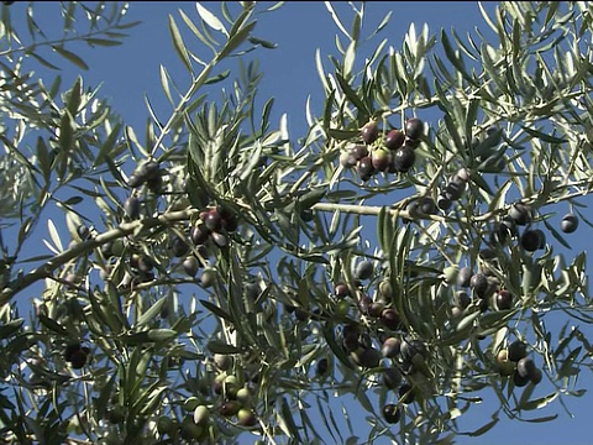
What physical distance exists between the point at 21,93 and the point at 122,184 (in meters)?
0.48

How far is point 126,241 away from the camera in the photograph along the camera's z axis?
280 centimetres

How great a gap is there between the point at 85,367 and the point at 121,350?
28cm

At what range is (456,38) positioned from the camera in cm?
278

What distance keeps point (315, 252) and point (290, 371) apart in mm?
460

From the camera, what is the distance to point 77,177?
8.75 feet

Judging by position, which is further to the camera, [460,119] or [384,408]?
[384,408]

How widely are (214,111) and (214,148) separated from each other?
0.15 m

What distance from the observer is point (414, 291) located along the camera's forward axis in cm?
266

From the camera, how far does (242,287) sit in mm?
2624

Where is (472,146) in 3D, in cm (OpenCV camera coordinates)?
(35, -15, 238)

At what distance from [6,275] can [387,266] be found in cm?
85

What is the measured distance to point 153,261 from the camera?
282 cm

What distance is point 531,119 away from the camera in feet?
8.39

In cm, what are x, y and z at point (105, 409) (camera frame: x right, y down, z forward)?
(-42, 41, 264)

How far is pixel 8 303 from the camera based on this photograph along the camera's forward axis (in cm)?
274

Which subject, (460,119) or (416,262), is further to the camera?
(416,262)

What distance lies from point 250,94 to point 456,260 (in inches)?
27.1

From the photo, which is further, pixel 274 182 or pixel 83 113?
pixel 83 113

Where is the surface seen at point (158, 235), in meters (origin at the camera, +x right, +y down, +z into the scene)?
(-0.34, 0.03, 3.00)

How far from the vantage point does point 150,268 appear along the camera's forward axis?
2958 mm
